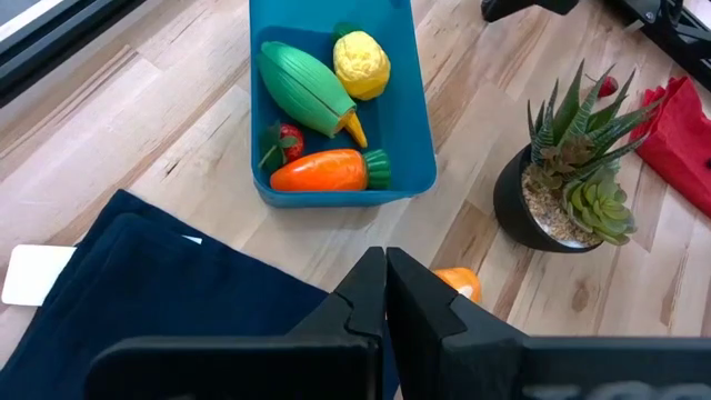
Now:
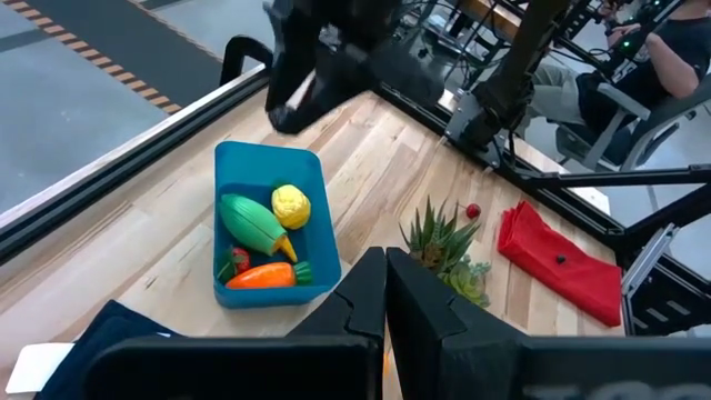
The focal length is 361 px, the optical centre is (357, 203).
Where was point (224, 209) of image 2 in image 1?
[266, 65]
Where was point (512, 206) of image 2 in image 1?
[660, 82]
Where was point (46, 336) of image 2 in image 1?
[41, 233]
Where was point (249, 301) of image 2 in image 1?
[303, 203]
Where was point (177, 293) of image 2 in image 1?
[207, 184]
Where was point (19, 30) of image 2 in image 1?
out of view
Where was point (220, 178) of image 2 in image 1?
[258, 17]
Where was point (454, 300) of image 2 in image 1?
on the gripper
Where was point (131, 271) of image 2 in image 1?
[144, 151]
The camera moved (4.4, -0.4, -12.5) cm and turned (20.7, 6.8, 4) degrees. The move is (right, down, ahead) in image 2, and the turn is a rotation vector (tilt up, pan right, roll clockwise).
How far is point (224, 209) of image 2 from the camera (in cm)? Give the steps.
In image 1: (266, 65)
Lens distortion: small
Without the rotation = (266, 65) rotated by (-20.7, -6.8, -4) degrees = (221, 207)
Disparity in x = 221 − 224 = -3 px, too small to triangulate
Depth by eye ≈ 40.7 cm
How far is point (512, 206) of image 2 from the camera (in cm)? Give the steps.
In image 1: (660, 82)
Lens distortion: small
Without the rotation = (660, 82) rotated by (-20.7, -6.8, -4) degrees = (576, 204)
Disparity in x = 576 − 512 = 64 px
Pixels from centre = 576 − 357 = 219 px
Depth = (focal length × move right − pixels from centre × move ahead) / disparity = (361 × 4.4 − 219 × (-12.5)) / 64 = (1588.4 − (-2737.5)) / 64 = 4325.9 / 64 = 67.6 cm
